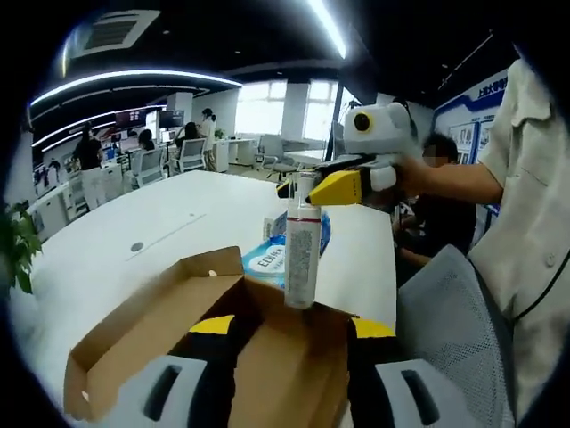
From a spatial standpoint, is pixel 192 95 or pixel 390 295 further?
pixel 192 95

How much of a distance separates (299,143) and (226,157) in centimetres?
177.3

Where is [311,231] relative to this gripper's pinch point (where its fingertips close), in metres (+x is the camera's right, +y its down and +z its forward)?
(0.017, -0.051, 0.022)

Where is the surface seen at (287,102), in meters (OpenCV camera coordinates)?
(-0.157, -3.286, 3.912)

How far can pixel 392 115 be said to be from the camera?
0.550 ft

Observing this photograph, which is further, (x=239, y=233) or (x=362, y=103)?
(x=362, y=103)

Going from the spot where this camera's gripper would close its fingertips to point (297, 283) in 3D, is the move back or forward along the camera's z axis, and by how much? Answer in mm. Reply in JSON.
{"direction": "forward", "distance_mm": 26}

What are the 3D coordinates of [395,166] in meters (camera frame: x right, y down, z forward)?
(0.108, -0.070, 0.168)

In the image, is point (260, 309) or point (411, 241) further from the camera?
point (411, 241)

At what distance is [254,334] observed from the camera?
24.1 cm

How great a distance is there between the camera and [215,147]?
130.94 inches

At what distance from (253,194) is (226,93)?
5.504 meters

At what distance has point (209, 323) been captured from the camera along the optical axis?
86 mm

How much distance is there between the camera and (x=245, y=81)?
388.6cm

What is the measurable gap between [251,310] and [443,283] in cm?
33.3

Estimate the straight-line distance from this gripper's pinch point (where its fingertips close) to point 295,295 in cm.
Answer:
2.8

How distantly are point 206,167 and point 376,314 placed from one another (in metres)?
3.704

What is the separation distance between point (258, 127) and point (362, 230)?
4796 millimetres

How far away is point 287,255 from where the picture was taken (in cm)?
15.2

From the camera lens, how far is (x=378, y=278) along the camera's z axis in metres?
0.379

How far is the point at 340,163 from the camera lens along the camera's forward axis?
0.666ft

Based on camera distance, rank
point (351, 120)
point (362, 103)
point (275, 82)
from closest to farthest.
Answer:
1. point (351, 120)
2. point (362, 103)
3. point (275, 82)

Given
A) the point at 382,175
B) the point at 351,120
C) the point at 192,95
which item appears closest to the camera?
the point at 382,175

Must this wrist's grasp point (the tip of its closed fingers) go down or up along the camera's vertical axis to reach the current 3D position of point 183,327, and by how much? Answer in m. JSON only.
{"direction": "down", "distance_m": 0.049}

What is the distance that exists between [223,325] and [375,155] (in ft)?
0.732

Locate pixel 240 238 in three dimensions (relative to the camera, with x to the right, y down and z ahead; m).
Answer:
(-0.135, 0.016, 0.461)

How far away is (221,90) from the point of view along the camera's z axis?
416.9 centimetres
